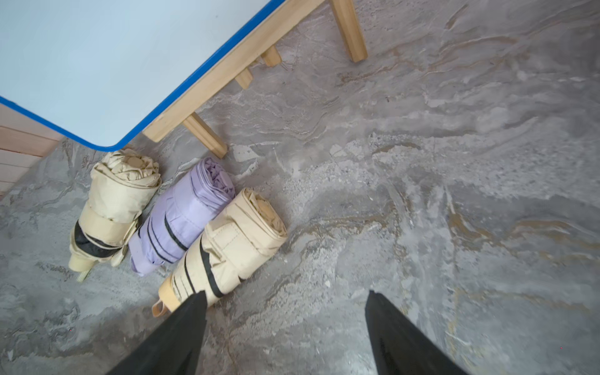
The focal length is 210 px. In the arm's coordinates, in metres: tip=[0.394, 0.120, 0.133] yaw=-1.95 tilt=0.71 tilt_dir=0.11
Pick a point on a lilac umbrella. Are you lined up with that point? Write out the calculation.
Lilac umbrella: at (201, 194)
Spot straight below the gripper: (334, 259)
Error right in the image ≈ -0.126 m
Error up in the image ≈ 0.057 m
Image right, in the arm's axes = (cos(yaw), sin(yaw)) = (cos(-1.95), sin(-1.95)) = (-0.370, -0.929)
Image up, in the arm's axes = (-sin(yaw), cos(yaw)) = (0.929, -0.370)
Move = error right × image right + error up × image up = -0.126 × (-0.370, -0.929) + 0.057 × (0.929, -0.370) = (0.100, 0.096) m
New position = tip + move = (0.394, 0.120) + (0.100, 0.096) = (0.494, 0.216) m
Distance to move = √(0.100² + 0.096²) = 0.139 m
Lined up (within 0.02 m)? 0.139 ≥ 0.02, so no
